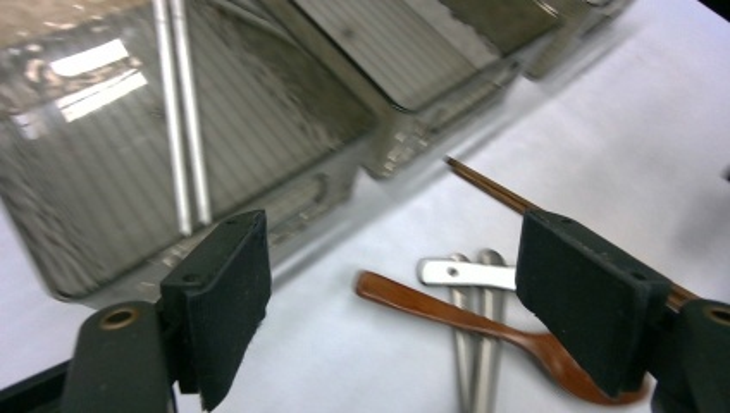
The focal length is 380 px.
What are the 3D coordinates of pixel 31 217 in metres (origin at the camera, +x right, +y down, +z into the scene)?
(-0.139, 0.004, 0.155)

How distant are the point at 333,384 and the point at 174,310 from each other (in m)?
0.161

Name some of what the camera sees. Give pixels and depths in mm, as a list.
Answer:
- brown spoon (448, 315): 216 mm

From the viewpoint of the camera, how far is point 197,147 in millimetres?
249

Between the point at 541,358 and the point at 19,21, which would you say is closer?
the point at 541,358

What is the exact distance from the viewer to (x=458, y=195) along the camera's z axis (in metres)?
0.271

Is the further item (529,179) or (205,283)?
(529,179)

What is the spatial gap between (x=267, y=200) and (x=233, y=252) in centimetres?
9.2

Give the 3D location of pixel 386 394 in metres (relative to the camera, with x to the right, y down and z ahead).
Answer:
(0.012, 0.105, 0.207)

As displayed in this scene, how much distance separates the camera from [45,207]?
186 mm

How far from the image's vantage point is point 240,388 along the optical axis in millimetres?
197

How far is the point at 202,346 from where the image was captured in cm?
6.6

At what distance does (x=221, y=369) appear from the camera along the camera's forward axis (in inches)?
2.82

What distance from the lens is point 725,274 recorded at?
0.277 metres

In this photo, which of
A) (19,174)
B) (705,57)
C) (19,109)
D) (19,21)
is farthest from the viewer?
(705,57)

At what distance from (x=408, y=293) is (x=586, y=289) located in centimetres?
14.5

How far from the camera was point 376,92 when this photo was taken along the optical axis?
20.1 cm

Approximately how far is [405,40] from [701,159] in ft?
0.922
